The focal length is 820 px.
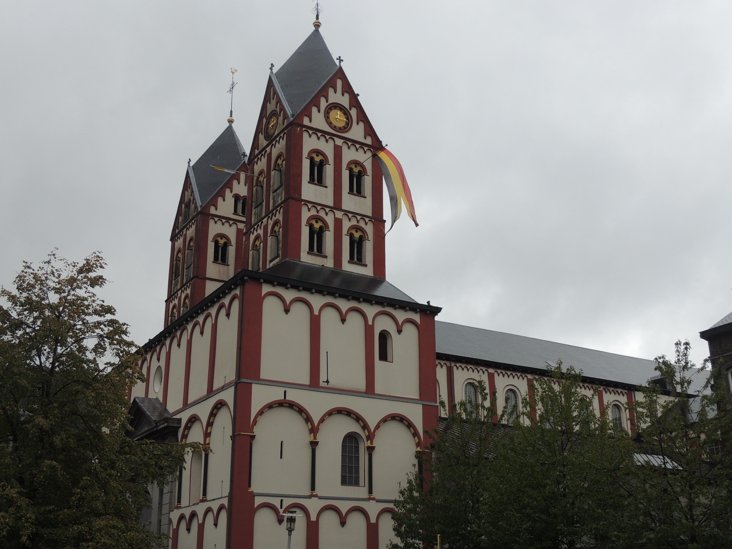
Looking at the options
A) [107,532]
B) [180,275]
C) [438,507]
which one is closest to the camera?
[107,532]

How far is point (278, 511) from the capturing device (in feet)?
108

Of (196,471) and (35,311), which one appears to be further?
(196,471)

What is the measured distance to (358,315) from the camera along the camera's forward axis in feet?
125

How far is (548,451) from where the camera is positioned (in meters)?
27.8

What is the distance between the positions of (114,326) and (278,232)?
13.8 metres

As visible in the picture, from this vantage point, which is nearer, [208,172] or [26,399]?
[26,399]

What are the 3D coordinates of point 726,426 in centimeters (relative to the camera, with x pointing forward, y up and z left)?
(2458, -467, -1105)

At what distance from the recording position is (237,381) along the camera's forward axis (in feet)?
111

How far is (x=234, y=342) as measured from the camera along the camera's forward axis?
35.6 meters

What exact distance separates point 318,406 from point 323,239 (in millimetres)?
9438

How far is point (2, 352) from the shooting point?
85.9 ft

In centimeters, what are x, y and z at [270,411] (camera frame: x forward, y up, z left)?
(3433, -573, 399)

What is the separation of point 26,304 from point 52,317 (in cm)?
109

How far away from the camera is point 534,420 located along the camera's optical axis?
2974 cm

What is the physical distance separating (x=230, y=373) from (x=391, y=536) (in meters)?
9.84

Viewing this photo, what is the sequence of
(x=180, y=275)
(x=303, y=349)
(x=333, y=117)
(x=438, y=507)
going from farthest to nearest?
(x=180, y=275), (x=333, y=117), (x=303, y=349), (x=438, y=507)

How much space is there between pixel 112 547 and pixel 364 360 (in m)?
15.0

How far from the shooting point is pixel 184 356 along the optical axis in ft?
135

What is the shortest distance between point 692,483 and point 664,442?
1449 mm

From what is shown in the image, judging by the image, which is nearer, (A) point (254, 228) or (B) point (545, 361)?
(A) point (254, 228)

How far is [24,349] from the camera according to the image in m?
26.9

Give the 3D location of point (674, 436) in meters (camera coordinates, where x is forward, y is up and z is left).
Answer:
(24.38, -4.90, -9.36)
